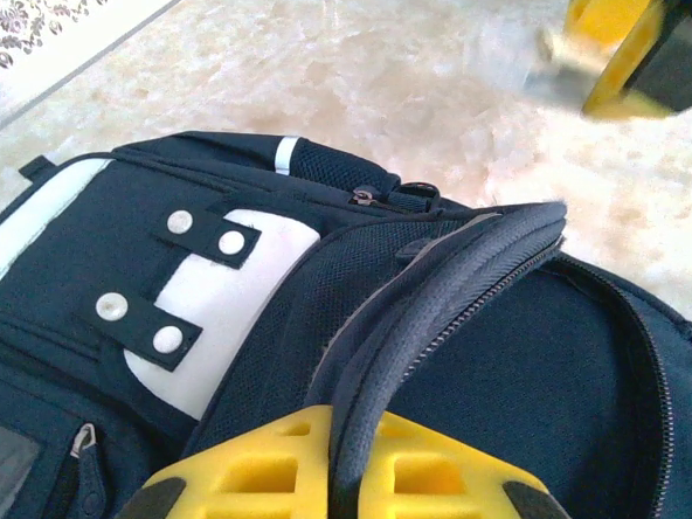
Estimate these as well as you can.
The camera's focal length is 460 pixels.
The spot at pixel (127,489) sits 7.3 inches from the camera.
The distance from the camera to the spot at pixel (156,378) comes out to 8.3 inches.
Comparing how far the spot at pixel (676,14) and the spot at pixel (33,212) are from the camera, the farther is the spot at pixel (33,212).
